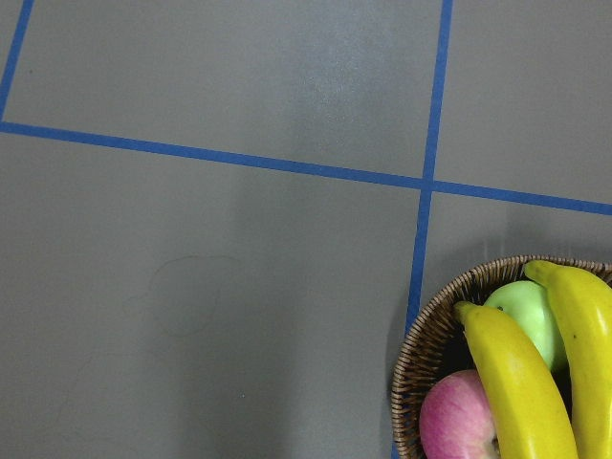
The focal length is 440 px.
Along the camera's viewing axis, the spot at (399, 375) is 13.1 in out.
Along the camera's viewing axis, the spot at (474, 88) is 16.1 in out.
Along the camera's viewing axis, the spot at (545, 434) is 10.0 in out.
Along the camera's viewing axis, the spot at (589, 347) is 10.4 in out.
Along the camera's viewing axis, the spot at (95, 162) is 15.8 in out.
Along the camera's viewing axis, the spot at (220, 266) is 15.3 in out.
